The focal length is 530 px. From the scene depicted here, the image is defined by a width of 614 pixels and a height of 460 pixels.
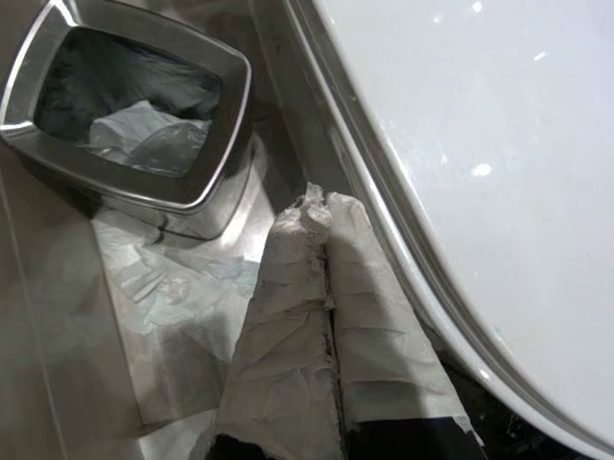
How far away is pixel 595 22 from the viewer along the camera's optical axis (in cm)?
38.3

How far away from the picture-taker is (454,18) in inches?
14.83

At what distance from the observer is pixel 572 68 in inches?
14.87

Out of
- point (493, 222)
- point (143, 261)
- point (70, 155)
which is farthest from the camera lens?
point (143, 261)

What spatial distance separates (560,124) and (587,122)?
0.061ft

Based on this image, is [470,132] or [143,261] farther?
[143,261]

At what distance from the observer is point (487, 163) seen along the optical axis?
36.7 centimetres

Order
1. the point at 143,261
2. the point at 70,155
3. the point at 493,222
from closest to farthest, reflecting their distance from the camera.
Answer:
the point at 493,222 < the point at 70,155 < the point at 143,261

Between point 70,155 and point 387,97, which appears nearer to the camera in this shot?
point 387,97

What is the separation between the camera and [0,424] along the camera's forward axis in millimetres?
381

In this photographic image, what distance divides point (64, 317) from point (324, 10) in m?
0.42

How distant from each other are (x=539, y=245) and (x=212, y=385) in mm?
536

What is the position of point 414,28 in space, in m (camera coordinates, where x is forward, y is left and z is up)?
(0.374, -0.073, 0.139)

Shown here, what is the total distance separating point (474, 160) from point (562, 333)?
0.13m

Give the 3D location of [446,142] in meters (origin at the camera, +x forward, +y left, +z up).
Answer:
(0.366, -0.093, 0.058)

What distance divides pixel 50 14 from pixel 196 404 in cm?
53.8

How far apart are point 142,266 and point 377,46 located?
0.50 meters

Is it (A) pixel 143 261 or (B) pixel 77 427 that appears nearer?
(B) pixel 77 427

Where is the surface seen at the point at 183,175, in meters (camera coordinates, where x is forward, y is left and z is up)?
(0.510, 0.121, 0.053)

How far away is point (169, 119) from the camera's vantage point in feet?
2.15

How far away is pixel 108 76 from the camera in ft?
1.92

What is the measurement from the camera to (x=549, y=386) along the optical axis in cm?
35.5

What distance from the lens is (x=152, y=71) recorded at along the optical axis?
0.58 meters
